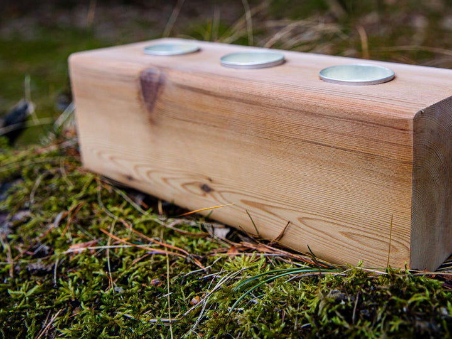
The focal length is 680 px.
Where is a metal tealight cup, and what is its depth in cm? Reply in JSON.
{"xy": [356, 74], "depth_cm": 35.1}
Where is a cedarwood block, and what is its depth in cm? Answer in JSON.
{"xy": [295, 147], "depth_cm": 33.9}
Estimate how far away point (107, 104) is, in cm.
43.4
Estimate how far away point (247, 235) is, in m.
0.390
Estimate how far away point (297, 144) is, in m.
0.337
